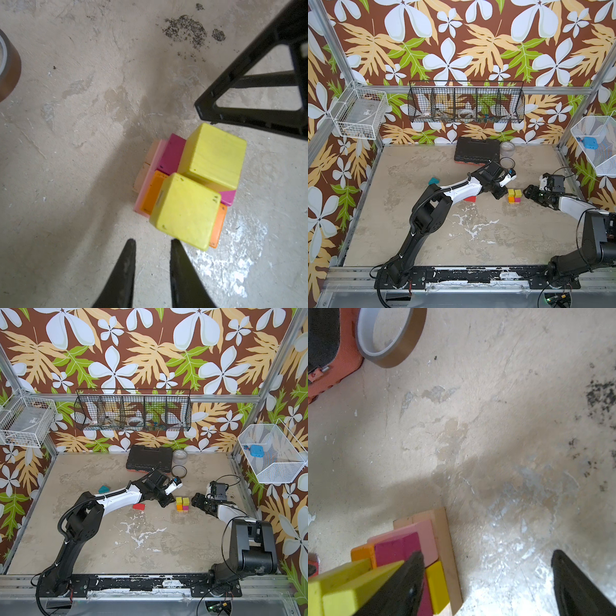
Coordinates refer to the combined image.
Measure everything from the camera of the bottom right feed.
Along the gripper's pointing direction, the pink brick located at column 427, row 536 lies ahead of the fingertips by three centimetres.
The TCP must translate sideways to align with the pink brick located at column 427, row 536, by four centimetres to the left.
